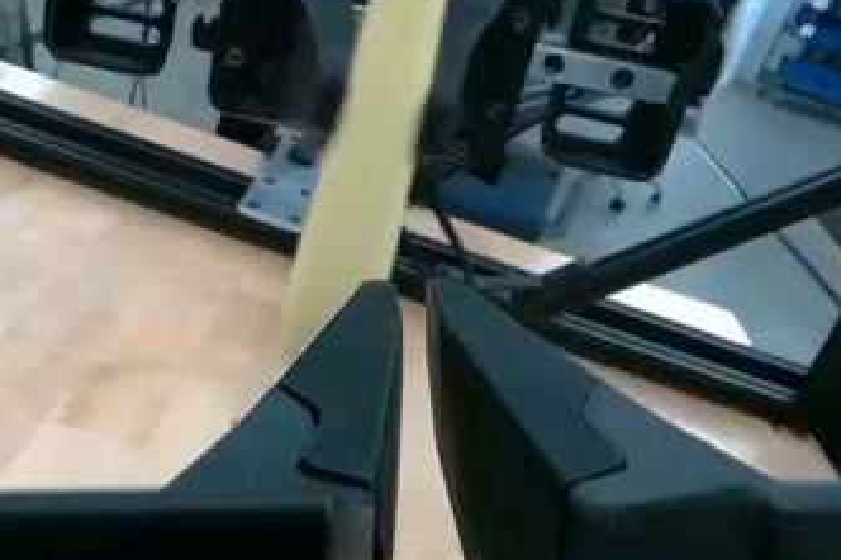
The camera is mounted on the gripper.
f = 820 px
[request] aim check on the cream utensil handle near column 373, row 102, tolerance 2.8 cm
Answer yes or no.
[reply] Yes
